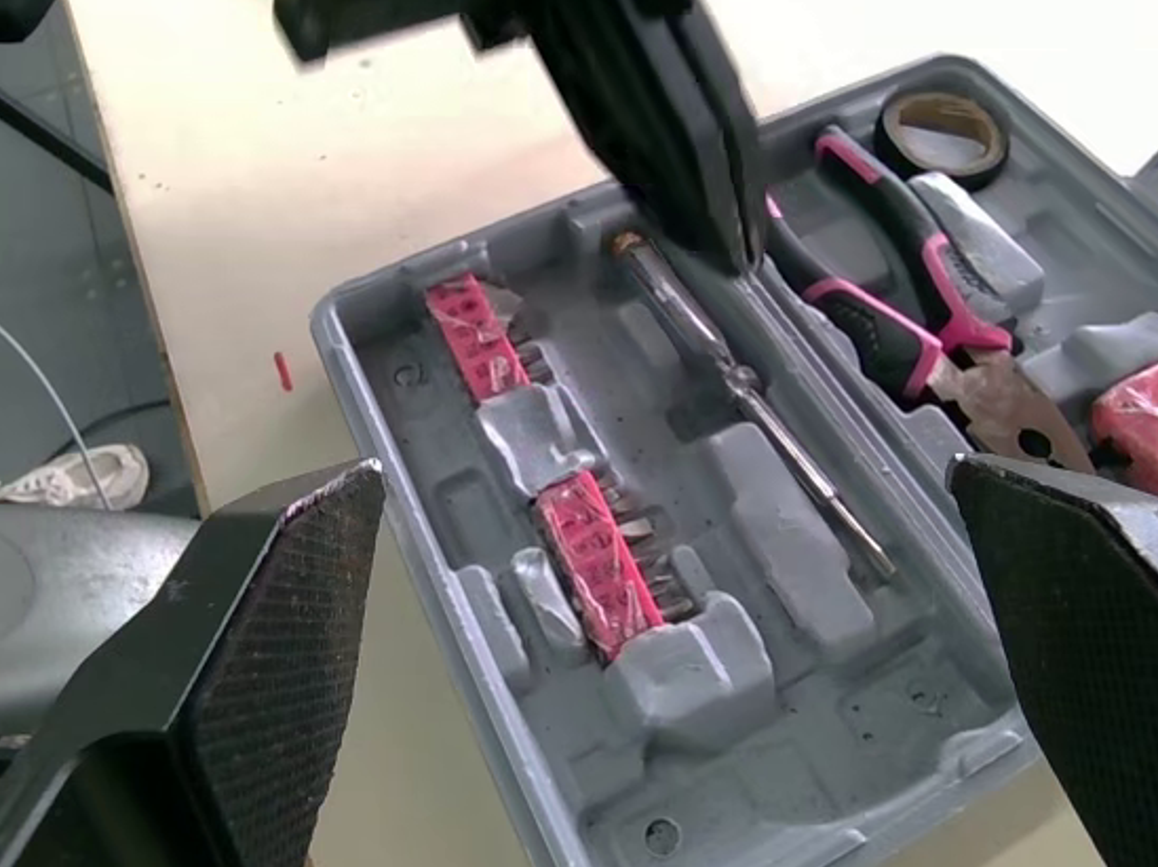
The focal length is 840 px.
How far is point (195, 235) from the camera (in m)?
0.299
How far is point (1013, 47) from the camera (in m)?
0.318
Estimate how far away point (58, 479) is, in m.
1.126
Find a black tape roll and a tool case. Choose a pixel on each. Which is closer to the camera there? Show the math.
Black tape roll: pixel (912, 114), depth: about 28.7 cm
Tool case: pixel (709, 777), depth: about 18.8 cm
Depths: 18.8 < 28.7
Closer to the camera: tool case
